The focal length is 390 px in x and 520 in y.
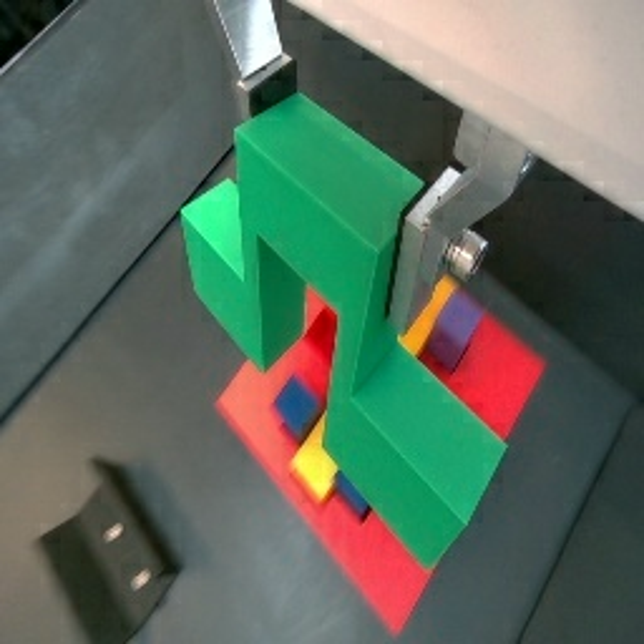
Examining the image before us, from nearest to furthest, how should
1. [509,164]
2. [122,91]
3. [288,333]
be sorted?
[509,164] < [288,333] < [122,91]

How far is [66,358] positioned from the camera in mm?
496

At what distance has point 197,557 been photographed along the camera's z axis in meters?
0.409

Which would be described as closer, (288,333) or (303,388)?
(288,333)

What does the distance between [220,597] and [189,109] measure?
45.4cm

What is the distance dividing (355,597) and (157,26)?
22.14 inches

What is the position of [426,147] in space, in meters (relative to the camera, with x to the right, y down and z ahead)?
(0.126, -0.148, 0.443)

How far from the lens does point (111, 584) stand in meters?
0.403

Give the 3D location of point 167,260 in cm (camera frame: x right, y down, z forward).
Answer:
(-19.7, -6.1, 52.3)

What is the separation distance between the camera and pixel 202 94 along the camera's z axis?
1.761ft

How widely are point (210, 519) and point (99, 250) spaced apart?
294 mm

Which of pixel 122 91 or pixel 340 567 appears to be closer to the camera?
pixel 340 567

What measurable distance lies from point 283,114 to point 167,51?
0.466m

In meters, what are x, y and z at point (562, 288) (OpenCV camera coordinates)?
(0.256, -0.026, 0.402)

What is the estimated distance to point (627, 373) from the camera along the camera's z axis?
0.393 metres

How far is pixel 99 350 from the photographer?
0.494 meters

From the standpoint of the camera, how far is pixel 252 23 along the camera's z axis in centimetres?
13.3

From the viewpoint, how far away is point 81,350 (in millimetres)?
497

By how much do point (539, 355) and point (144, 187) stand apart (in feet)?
1.666

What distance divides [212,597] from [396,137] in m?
0.433

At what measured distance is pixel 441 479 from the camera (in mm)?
137

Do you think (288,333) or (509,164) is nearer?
(509,164)

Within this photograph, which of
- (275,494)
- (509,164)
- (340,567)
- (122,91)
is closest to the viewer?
(509,164)
